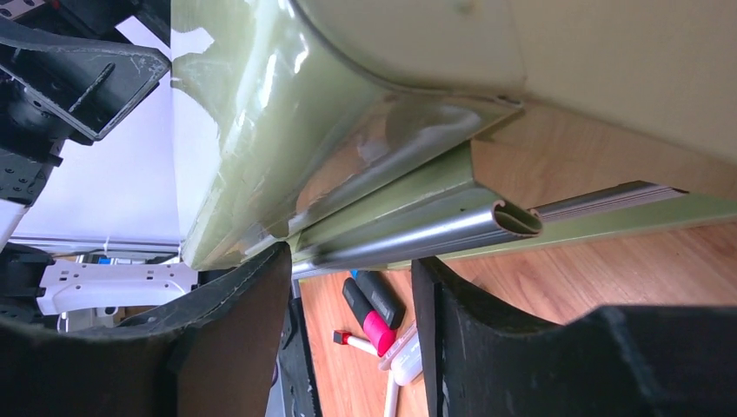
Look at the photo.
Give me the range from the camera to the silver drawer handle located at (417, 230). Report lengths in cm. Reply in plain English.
The distance from the camera to the silver drawer handle located at (417, 230) is 8.3 cm.

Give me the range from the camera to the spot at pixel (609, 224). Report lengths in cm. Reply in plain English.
The distance from the camera to the spot at pixel (609, 224) is 17.0 cm.

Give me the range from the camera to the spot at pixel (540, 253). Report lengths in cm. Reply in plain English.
The distance from the camera to the spot at pixel (540, 253) is 21.3 cm.

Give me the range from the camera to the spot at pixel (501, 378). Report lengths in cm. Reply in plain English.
The distance from the camera to the spot at pixel (501, 378) is 5.2 cm.

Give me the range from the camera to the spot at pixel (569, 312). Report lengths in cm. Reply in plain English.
The distance from the camera to the spot at pixel (569, 312) is 19.4 cm.

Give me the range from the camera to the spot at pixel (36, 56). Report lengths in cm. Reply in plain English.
The distance from the camera to the spot at pixel (36, 56) is 23.4 cm.

